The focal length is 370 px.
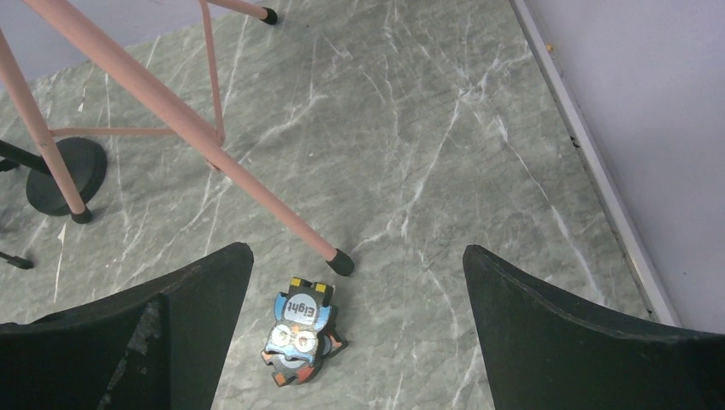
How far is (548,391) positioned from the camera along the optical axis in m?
0.08

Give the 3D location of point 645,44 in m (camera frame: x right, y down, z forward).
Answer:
(0.214, -0.123, 0.284)

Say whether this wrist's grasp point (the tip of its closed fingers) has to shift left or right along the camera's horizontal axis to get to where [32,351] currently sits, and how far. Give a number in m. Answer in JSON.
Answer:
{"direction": "left", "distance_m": 0.044}

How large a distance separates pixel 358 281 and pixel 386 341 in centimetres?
6.1

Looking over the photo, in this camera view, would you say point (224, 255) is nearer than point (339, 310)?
Yes

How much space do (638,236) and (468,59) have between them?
0.25 metres

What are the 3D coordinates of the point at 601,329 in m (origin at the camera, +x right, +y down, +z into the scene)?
(0.040, 0.021, 0.063)

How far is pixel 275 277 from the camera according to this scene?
1.250 feet

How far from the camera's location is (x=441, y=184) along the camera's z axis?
377mm

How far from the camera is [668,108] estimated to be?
27.6 cm

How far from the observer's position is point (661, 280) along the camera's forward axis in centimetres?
32.2

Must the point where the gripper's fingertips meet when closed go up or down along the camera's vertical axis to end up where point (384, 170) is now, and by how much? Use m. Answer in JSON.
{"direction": "up", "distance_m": 0.054}

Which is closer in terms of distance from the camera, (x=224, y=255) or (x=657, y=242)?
(x=224, y=255)

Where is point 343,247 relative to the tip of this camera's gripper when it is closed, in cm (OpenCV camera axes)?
(-2.1, 2.6, 22.8)

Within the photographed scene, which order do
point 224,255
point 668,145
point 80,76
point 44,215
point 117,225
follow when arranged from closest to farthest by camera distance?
point 224,255 → point 668,145 → point 117,225 → point 44,215 → point 80,76

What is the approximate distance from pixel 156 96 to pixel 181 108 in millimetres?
19

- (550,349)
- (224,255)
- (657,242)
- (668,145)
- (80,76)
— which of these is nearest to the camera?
(550,349)

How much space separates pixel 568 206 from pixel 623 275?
0.07 metres

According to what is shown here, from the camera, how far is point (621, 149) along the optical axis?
0.35m

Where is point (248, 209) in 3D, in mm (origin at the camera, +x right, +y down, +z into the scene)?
(-135, 7, 416)

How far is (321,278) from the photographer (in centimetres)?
37.0

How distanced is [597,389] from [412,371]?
11.31 inches

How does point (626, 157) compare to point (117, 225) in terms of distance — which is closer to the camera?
point (626, 157)

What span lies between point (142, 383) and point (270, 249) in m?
0.32

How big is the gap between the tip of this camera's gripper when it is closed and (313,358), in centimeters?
20.1

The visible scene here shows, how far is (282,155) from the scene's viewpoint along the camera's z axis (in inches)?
16.97

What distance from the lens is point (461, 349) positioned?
0.32 meters
